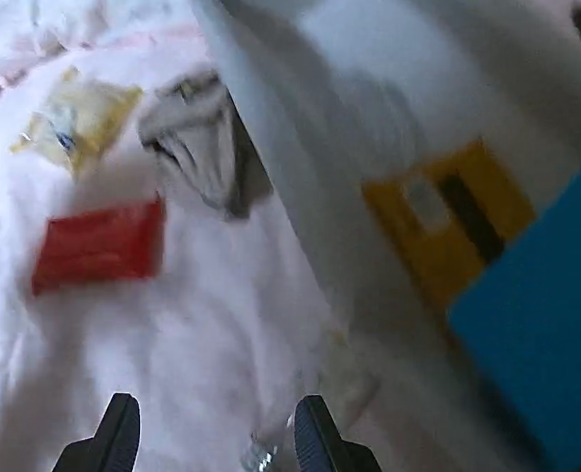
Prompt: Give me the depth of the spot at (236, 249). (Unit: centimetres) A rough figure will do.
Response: 25cm

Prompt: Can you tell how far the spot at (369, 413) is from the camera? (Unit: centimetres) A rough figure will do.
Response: 20cm

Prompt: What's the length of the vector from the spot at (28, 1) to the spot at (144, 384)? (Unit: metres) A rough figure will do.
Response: 0.36m

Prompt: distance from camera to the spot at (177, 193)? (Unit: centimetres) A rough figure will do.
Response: 28cm

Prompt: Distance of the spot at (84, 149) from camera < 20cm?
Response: No

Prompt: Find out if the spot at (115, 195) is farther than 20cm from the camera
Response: Yes

